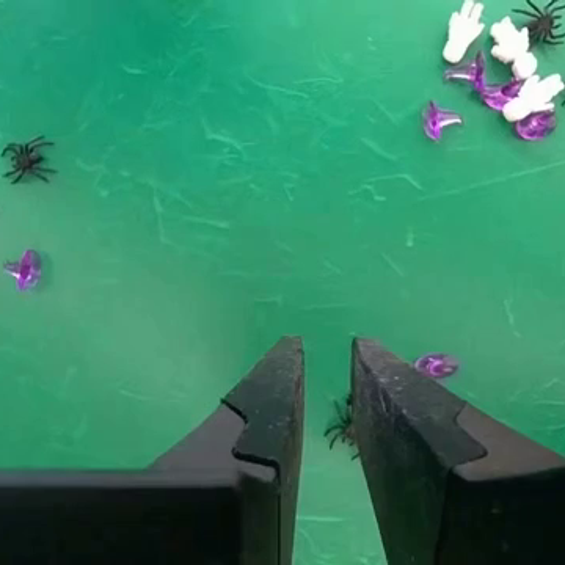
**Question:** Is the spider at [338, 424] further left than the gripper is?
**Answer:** Nope

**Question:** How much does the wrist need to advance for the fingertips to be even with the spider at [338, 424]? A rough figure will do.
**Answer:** Around 14 centimeters

